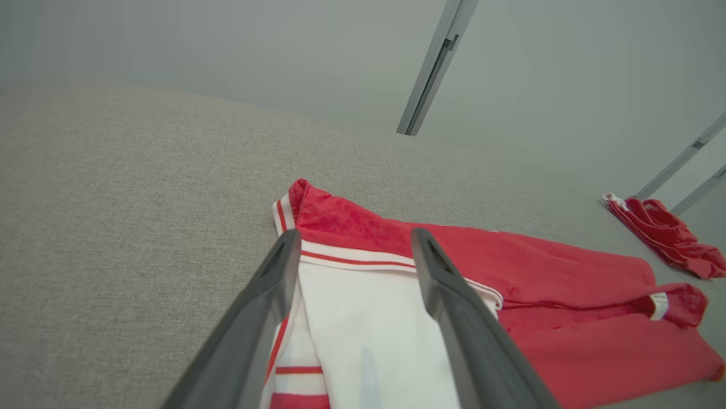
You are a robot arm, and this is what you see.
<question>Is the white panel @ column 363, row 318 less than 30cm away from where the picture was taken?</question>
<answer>yep</answer>
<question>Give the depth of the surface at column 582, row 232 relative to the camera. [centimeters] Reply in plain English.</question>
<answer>The distance from the camera to the surface at column 582, row 232 is 37cm.</answer>
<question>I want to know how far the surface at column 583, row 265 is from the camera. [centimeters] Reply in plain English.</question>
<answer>Looking through the camera, the surface at column 583, row 265 is about 28cm away.</answer>
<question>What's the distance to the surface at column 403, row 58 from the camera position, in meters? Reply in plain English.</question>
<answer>From the viewpoint of this photo, the surface at column 403, row 58 is 0.65m away.</answer>
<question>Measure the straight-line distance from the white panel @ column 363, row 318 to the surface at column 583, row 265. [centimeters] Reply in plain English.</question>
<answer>Between the white panel @ column 363, row 318 and the surface at column 583, row 265, the distance is 25cm.</answer>
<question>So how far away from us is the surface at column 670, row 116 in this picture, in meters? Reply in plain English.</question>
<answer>The estimated depth of the surface at column 670, row 116 from the camera is 0.83m.</answer>
